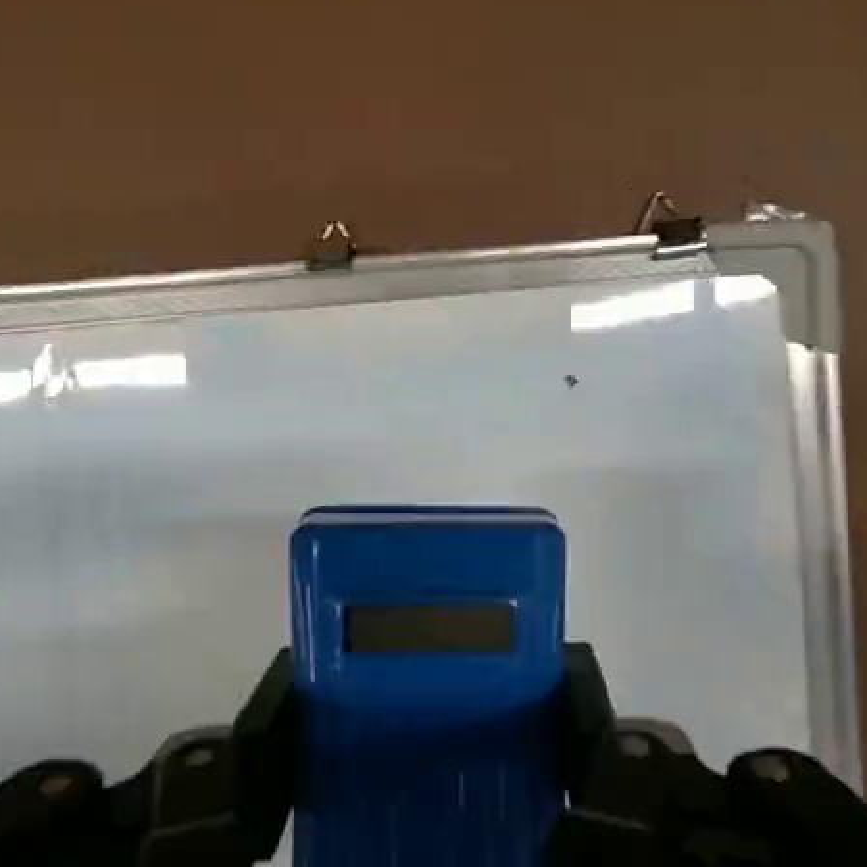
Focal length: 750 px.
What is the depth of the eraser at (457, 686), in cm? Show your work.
Actual size ≈ 4.7 cm
Opposite edges: (295, 686), (564, 686)
Size in pixels = 564 - 295 = 269 px
Distance = focal length * actual size / size in pixels = 750 * 4.7 / 269 = 13.1 cm
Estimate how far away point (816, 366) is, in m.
0.256
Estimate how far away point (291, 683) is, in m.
0.132
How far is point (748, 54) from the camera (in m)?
0.267
